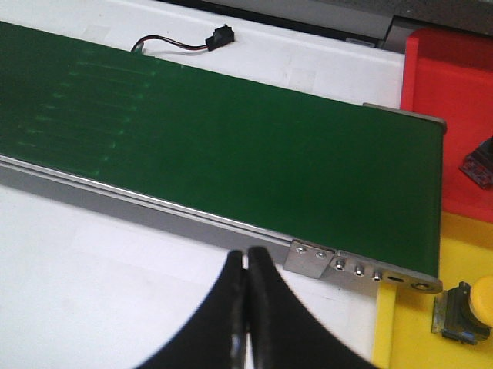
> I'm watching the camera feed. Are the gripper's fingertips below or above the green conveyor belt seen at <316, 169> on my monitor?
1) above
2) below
2
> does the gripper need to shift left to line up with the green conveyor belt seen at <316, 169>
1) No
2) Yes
1
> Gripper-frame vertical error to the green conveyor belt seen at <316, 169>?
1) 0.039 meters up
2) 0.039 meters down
2
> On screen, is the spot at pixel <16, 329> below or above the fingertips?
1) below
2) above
1
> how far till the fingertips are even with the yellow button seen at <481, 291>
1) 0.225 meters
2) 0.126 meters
2
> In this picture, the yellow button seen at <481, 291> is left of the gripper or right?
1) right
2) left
1
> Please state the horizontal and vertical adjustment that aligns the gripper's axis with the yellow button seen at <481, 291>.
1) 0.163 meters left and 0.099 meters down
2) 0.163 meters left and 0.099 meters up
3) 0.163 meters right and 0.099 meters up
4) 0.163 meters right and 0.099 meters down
4
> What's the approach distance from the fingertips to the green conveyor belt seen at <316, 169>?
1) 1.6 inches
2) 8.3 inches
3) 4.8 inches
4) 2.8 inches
2
